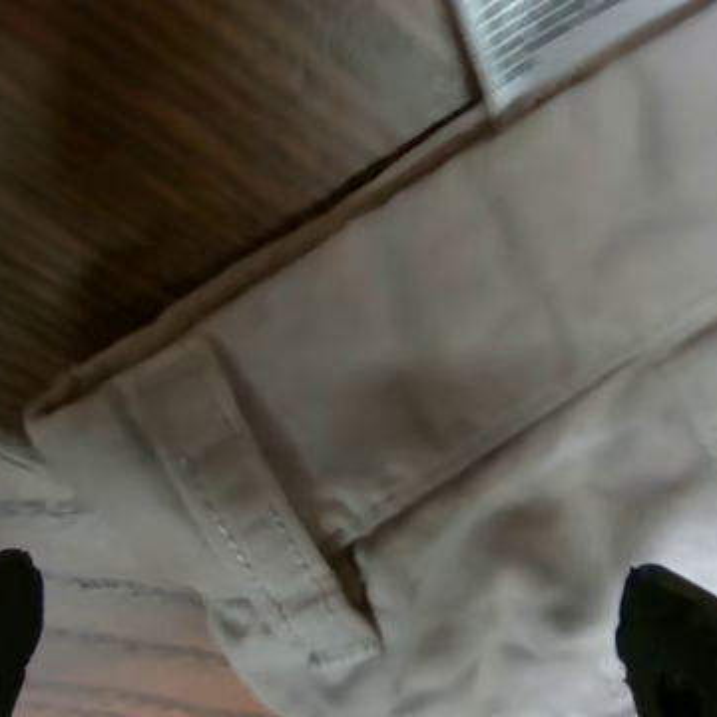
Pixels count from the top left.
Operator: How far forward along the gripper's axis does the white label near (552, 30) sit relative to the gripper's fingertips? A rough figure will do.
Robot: 3 centimetres
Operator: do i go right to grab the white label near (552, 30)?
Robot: yes
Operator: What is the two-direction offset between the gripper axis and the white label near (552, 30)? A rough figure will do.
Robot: right: 3 centimetres; up: 7 centimetres
